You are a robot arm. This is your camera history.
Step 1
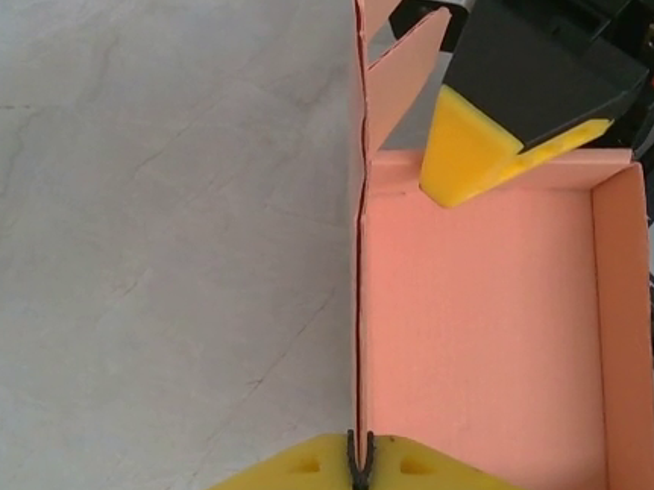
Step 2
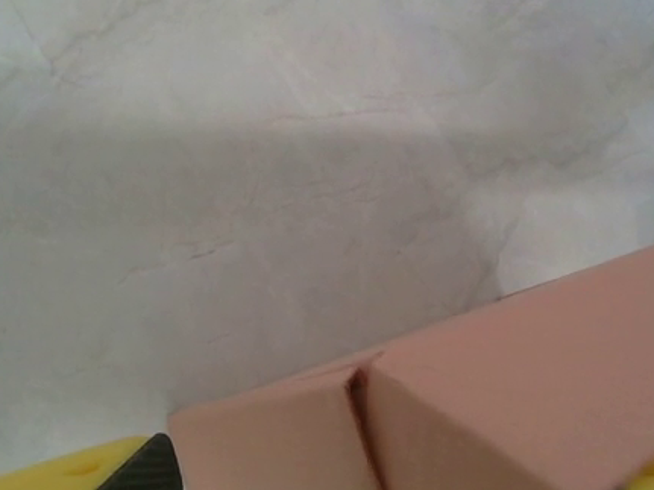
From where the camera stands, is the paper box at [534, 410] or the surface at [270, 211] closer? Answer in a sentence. The paper box at [534, 410] is in front.
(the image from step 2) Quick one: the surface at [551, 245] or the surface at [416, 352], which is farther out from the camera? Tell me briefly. Farther: the surface at [551, 245]
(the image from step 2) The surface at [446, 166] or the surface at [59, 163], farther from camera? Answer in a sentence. The surface at [446, 166] is the more distant one.
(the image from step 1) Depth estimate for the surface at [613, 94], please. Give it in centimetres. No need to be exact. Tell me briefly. 18 centimeters, roughly.
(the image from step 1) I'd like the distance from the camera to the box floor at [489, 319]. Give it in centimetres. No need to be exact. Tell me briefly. About 25 centimeters from the camera.
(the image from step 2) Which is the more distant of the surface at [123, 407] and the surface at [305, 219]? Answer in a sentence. I think the surface at [305, 219].
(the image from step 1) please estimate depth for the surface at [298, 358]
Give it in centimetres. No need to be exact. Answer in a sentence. It's about 31 centimeters away.
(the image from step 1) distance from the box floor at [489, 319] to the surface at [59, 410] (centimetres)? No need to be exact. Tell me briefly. Approximately 21 centimeters.
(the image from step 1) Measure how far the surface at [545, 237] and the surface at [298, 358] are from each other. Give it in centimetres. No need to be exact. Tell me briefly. Around 14 centimeters, point to point.
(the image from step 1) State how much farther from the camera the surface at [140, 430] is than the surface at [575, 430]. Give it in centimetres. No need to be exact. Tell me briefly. By about 5 centimeters.
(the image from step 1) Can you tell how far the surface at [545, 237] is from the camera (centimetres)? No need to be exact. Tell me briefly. Looks like 25 centimeters.
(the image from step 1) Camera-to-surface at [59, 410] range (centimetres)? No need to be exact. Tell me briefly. Approximately 29 centimeters.
